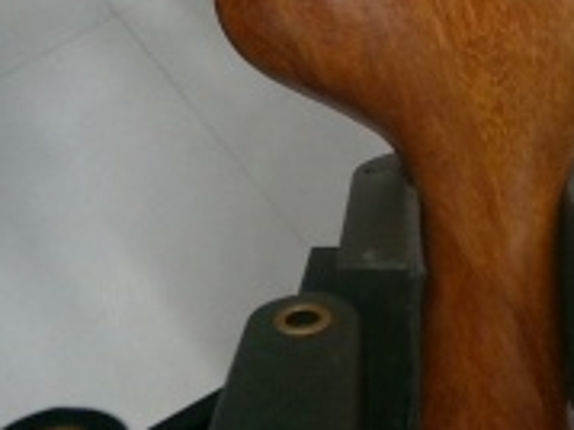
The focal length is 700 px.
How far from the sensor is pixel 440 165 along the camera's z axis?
8.3 centimetres

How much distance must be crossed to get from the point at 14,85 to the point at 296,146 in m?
0.115

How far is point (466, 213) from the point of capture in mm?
82

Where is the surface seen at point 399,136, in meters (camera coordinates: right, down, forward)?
(0.014, -0.010, 0.086)

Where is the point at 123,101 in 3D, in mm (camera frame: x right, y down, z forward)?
(-58, -42, 265)

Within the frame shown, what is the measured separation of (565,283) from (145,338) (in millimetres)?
155

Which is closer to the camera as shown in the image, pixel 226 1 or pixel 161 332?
pixel 226 1

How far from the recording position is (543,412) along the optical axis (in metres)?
0.079

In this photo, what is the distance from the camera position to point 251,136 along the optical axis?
0.245 meters

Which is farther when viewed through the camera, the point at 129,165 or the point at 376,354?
the point at 129,165

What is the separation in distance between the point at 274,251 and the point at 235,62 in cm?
8.2

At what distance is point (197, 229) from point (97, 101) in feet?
0.235

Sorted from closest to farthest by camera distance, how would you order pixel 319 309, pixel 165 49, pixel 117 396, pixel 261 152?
pixel 319 309, pixel 117 396, pixel 261 152, pixel 165 49

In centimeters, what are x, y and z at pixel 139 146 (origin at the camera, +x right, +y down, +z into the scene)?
(-4.9, -2.4, 25.3)

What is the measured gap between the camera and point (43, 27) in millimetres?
294

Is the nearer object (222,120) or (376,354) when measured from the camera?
(376,354)

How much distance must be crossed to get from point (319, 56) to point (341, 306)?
32mm

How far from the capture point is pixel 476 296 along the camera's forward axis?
0.081 m

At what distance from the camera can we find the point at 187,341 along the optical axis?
0.693ft

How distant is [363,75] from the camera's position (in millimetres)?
84

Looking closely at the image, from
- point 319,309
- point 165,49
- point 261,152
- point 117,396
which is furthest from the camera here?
point 165,49

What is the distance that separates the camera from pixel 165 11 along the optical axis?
0.285m

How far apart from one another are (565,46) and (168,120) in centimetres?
19.4
